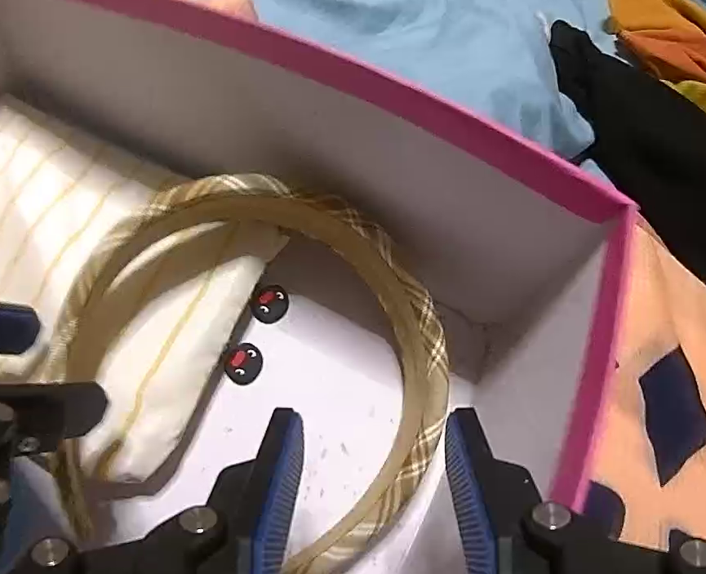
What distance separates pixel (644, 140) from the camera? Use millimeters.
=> ~467 mm
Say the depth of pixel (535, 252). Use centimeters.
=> ~16.1 cm
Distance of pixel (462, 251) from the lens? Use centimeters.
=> ~18.0 cm
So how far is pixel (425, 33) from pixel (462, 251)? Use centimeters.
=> ~36.8 cm
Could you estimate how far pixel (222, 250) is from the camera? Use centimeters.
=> ~19.3 cm
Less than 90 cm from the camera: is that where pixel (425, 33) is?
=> Yes
